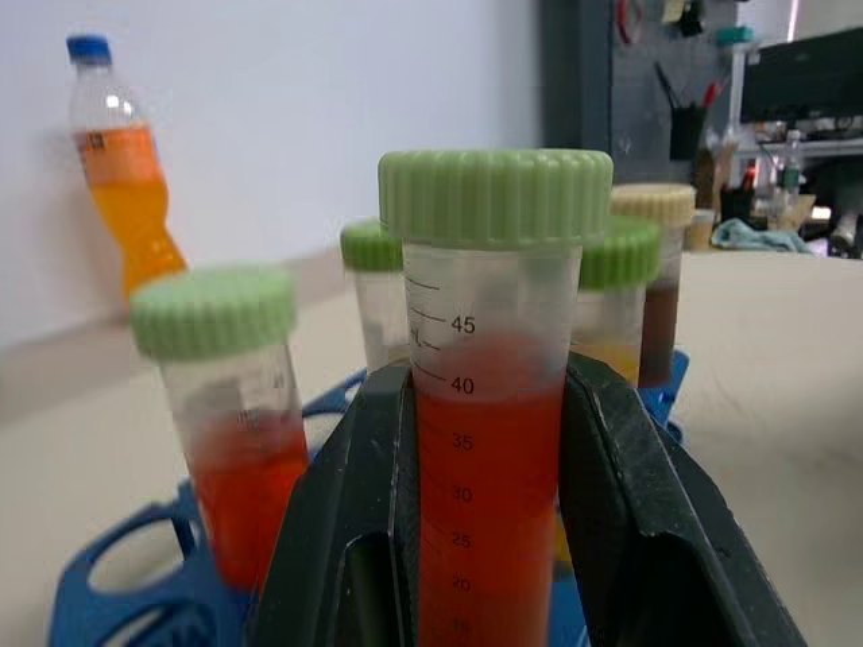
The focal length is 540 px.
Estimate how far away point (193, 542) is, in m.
0.168
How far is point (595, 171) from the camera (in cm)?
6.8
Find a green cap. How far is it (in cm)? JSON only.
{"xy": [445, 198], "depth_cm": 6.6}
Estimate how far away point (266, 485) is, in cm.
12.9
